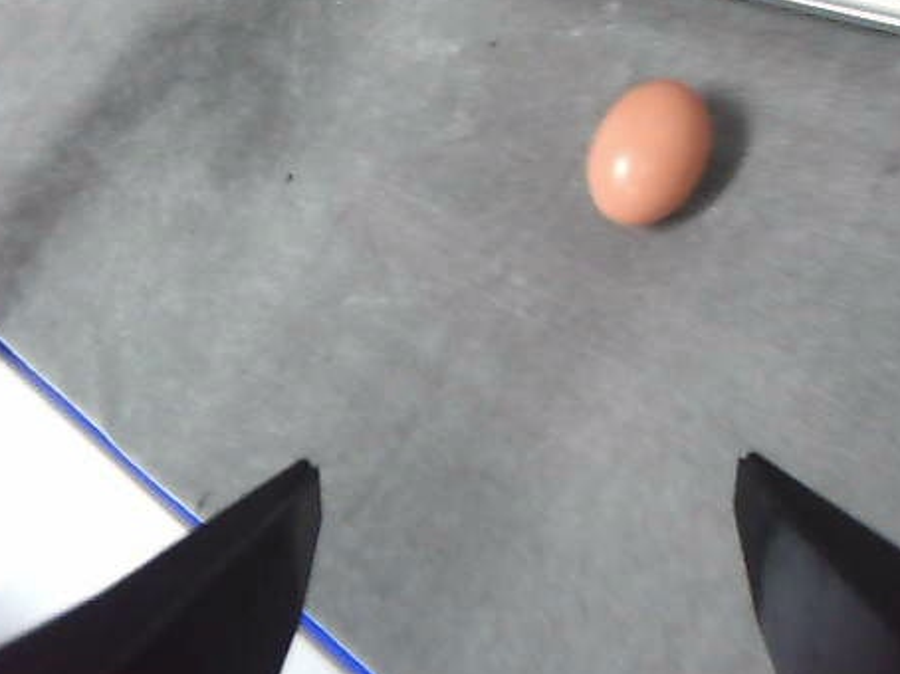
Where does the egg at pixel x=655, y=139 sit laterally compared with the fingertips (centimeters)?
It's 4.7 cm right.

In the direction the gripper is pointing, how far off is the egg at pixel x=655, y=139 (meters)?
Roughly 0.220 m ahead of the tips.

